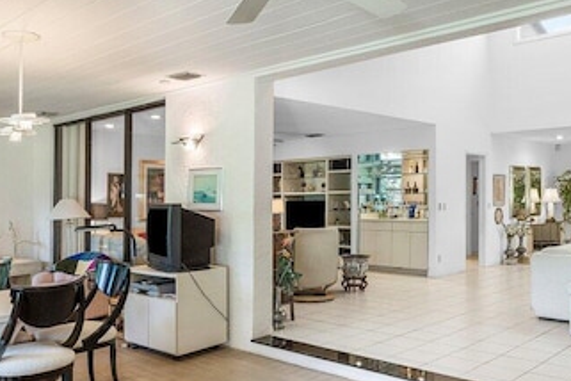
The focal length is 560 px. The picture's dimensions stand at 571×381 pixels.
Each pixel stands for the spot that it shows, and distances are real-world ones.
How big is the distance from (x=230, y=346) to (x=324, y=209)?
5188mm

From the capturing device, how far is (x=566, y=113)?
9959mm

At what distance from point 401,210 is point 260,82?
5503 mm

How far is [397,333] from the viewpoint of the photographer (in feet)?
18.5

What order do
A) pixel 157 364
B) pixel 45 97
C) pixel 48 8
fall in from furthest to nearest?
pixel 45 97 → pixel 157 364 → pixel 48 8

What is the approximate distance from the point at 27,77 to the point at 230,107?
1967 mm

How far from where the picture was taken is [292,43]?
4367 mm

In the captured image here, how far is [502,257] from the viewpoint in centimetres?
1134

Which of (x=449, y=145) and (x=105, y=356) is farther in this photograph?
(x=449, y=145)

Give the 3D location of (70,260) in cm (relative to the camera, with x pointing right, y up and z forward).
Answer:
(-236, -78, 603)

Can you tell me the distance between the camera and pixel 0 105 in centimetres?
698

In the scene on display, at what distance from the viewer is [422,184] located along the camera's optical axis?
9.85 m

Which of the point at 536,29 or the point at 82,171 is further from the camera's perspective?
the point at 536,29

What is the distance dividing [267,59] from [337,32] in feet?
2.99

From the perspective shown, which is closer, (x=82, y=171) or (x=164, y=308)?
(x=164, y=308)

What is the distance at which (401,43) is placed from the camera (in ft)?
13.9

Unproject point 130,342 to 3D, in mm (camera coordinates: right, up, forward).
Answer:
(-1523, -1503, 5370)

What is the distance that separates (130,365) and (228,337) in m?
1.01

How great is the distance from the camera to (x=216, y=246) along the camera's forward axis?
18.4 feet

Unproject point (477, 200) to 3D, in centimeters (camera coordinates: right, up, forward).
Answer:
(404, -23, 1178)

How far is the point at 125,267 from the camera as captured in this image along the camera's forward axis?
4.14m

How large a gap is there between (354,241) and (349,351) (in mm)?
5732

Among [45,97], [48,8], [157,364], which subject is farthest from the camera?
[45,97]
